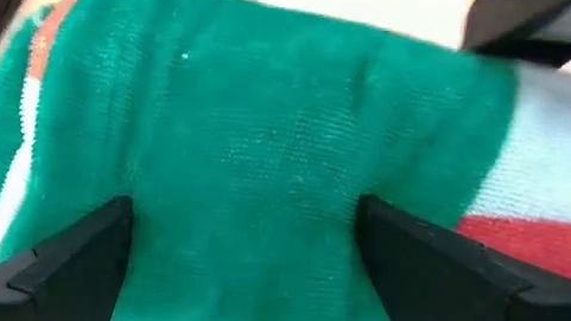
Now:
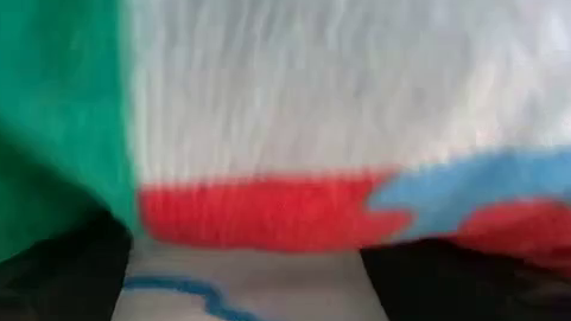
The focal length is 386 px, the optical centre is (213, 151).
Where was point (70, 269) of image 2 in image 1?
on the gripper
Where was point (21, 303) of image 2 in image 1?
on the gripper
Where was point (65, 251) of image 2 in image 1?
on the gripper
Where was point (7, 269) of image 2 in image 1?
on the gripper
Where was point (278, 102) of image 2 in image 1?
out of view
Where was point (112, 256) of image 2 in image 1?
on the gripper
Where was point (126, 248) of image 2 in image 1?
on the gripper
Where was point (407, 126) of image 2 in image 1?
out of view
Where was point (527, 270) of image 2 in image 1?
on the gripper
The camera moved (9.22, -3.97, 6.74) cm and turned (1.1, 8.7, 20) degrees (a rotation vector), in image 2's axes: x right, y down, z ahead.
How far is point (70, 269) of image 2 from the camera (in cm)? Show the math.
Same point in image 1: it moves with the camera, so can't triangulate
Depth ≈ 6.9 cm
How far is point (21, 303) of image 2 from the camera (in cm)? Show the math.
Same point in image 1: it moves with the camera, so can't triangulate
Depth ≈ 5.5 cm
